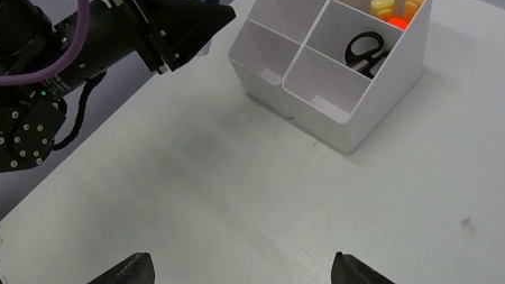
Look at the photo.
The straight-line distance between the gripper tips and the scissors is 405 mm.
